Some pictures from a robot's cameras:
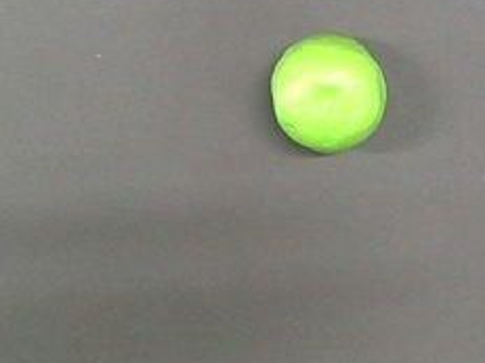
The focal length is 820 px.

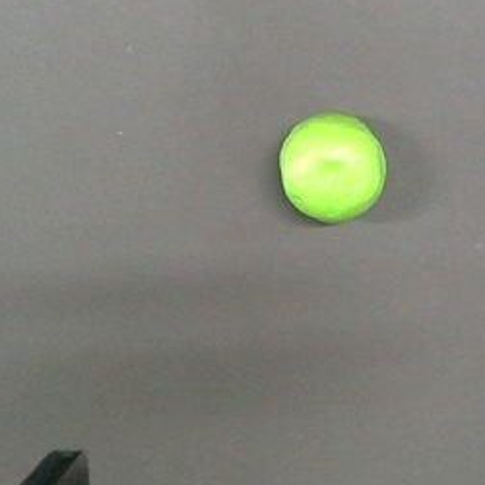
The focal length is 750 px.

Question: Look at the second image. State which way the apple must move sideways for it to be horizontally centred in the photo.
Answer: left

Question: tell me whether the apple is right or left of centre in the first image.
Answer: right

